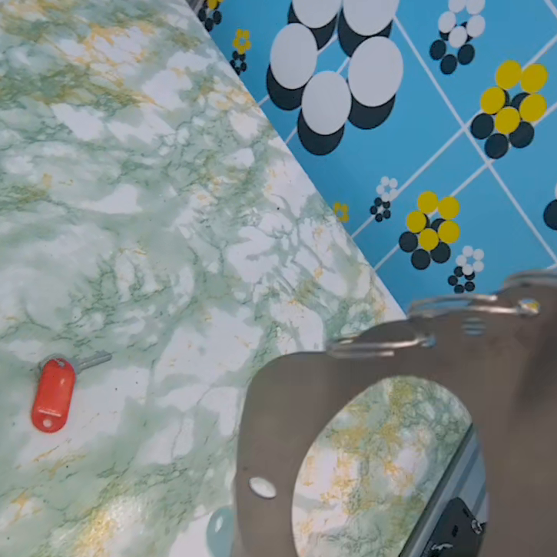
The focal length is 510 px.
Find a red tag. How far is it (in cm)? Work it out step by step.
Position in the image: (58, 374)
Endpoints: (45, 432), (62, 358)
Apparent size = sqrt((62 - 45)^2 + (432 - 358)^2) = 76 px
True size ≈ 4.7 cm
Distance = focal length * true size / apparent size = 510 * 4.7 / 76 = 31.5 cm
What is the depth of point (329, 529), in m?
0.438
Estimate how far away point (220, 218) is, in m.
0.546
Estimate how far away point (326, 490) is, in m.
0.458
